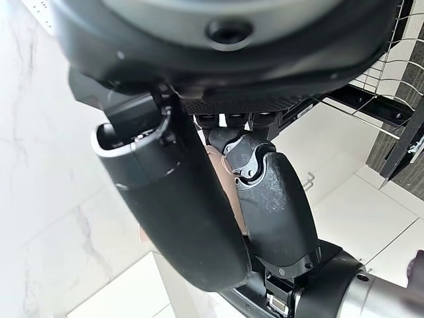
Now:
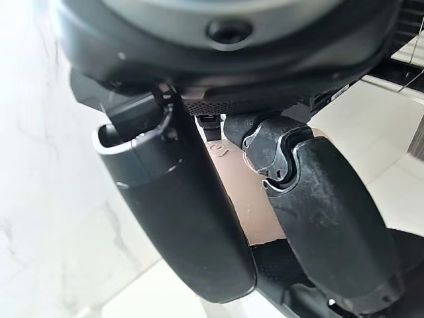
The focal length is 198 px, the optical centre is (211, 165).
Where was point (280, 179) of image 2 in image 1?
moved
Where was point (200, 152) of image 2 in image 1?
on the gripper
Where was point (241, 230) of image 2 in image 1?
on the gripper
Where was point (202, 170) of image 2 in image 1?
on the gripper
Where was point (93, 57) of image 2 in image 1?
on the gripper
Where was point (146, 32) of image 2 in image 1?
on the gripper
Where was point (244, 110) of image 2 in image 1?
on the gripper
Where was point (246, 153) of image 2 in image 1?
moved
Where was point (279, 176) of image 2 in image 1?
moved
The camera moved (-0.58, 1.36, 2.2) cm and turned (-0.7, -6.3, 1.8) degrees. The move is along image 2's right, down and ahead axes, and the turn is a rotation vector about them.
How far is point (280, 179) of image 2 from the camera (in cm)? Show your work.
Same point in image 1: it moved, so can't triangulate
Depth ≈ 7.3 cm
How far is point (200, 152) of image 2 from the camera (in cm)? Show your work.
Same point in image 1: it moves with the camera, so can't triangulate
Depth ≈ 6.4 cm
